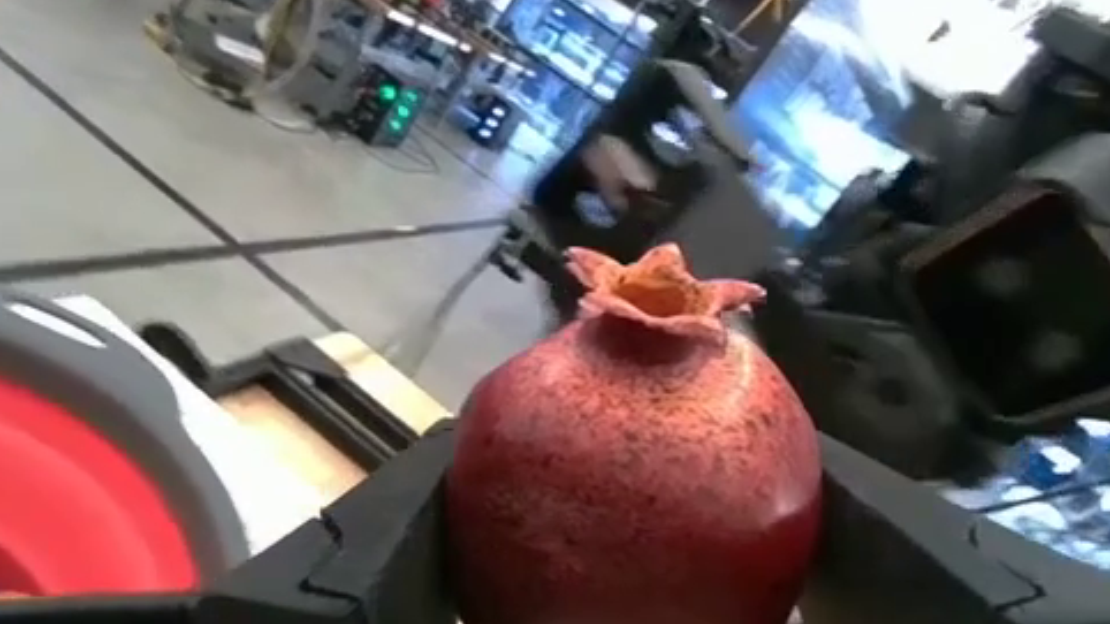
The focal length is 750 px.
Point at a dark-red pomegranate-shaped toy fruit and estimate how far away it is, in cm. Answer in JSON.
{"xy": [634, 486], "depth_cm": 7.8}
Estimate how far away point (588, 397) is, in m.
0.082
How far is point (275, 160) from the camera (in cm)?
386.9
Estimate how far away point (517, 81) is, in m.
5.622
